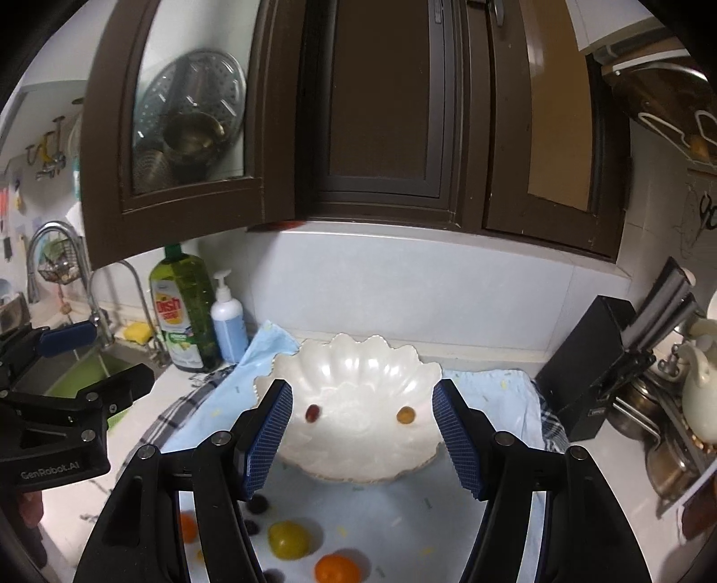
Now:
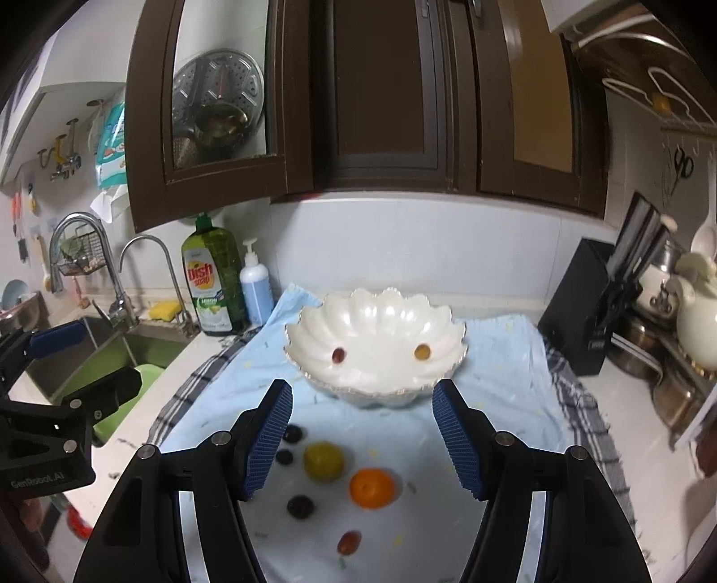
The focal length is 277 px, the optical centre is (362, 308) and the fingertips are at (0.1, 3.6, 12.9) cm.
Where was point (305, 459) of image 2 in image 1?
[269, 537]
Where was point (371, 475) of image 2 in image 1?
[336, 563]
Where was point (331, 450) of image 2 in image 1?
[296, 532]
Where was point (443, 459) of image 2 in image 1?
[416, 542]
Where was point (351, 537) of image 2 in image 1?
out of view
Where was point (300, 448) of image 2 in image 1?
[265, 521]
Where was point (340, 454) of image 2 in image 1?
[306, 535]
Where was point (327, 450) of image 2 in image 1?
[291, 532]
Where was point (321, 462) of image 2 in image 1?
[285, 545]
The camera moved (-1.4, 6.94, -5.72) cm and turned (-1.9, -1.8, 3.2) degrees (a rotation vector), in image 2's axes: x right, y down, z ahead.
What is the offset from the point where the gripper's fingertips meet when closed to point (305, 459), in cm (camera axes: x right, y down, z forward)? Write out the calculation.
Same point in image 1: (269, 537)
Lens distortion: too large to triangulate
Depth by eye ~ 26.5 cm
Right of the camera ~ -6.3 cm
Down from the camera ~ 16.5 cm
Offset = (right, down, depth) - fingertips = (-6.3, 16.5, 26.5) - (0.1, 3.6, 12.9) = (-6.4, 12.9, 13.6) cm
Would the fingertips close on that exact spot? no
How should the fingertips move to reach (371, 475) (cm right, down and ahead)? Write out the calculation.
Same point in image 1: (336, 563)
Lens distortion: too large to triangulate
Depth by eye ~ 24.0 cm
Right of the camera ~ 0.9 cm
Down from the camera ~ 16.7 cm
Offset = (right, down, depth) - fingertips = (0.9, 16.7, 24.0) - (0.1, 3.6, 12.9) = (0.8, 13.1, 11.1) cm
Would the fingertips close on that exact spot? no
